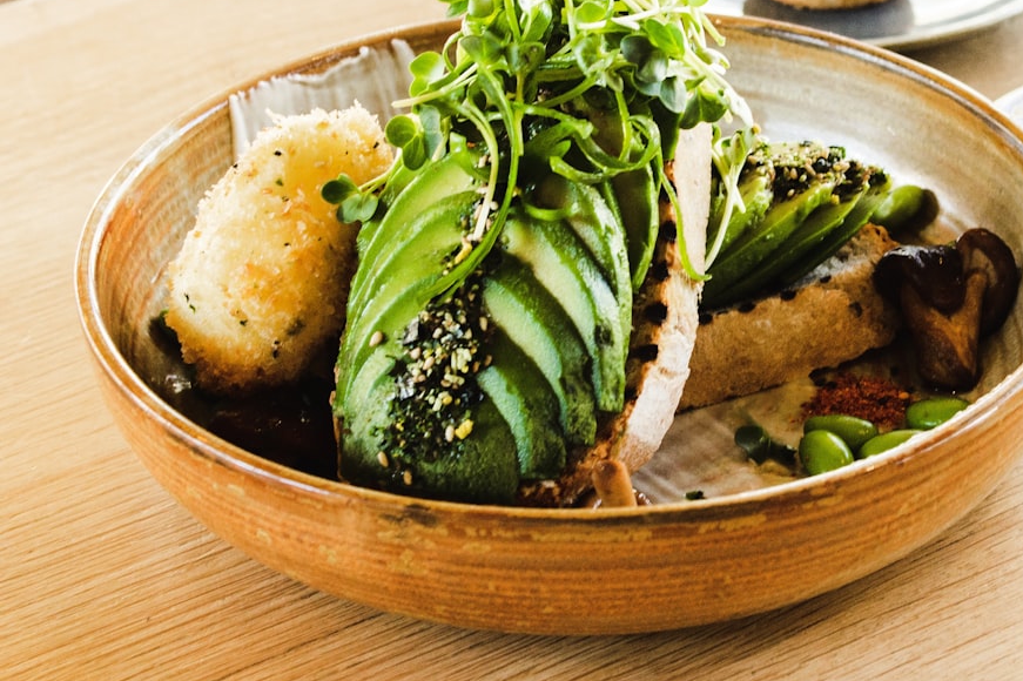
Of the toasted bread slice near 794,328 and pixel 183,17, which lies nearer to the camera?
toasted bread slice near 794,328
Of the fried ball on plate near 271,254 and the ceramic bowl near 668,532, which lies nearer to the camera?
ceramic bowl
Pixel 794,391 is less than 30 inches from camera, true? Yes or no?
Yes
Estimate the distance from the camera to pixel 316,274. I need it in inches. Number only.
17
